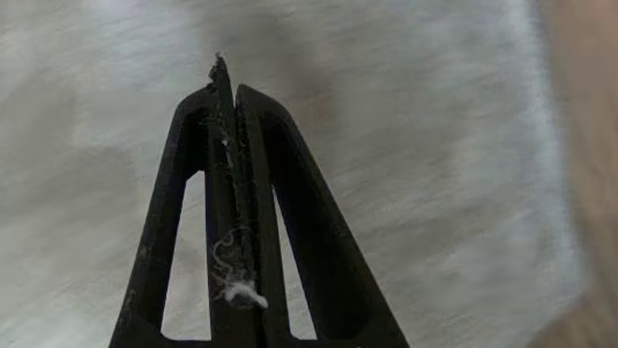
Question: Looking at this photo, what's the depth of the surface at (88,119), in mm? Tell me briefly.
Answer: The surface at (88,119) has a depth from the camera of 271 millimetres.

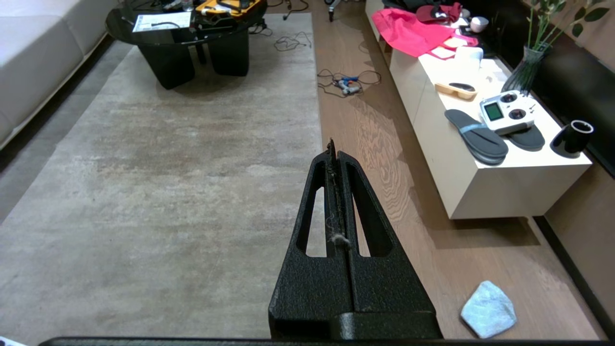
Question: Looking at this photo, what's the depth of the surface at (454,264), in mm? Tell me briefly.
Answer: The surface at (454,264) has a depth from the camera of 1183 millimetres.

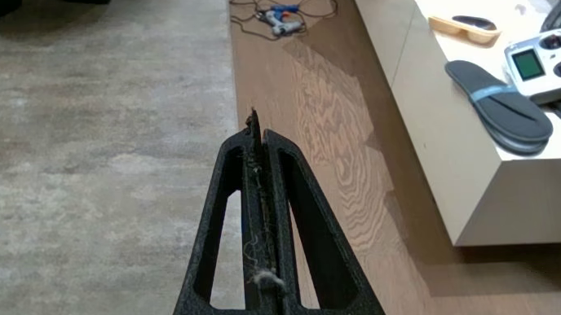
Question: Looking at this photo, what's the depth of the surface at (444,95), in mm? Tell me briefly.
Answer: The surface at (444,95) has a depth from the camera of 1257 millimetres.

